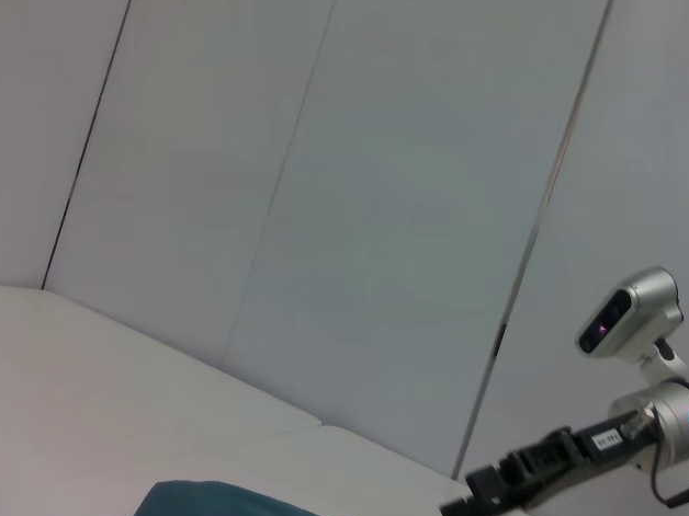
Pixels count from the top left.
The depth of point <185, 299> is 106.7 centimeters.
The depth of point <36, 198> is 112.5 centimeters.
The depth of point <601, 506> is 77.6 centimeters.
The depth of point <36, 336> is 88.0 centimeters.
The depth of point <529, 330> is 83.0 centimeters.
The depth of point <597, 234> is 81.1 centimeters.
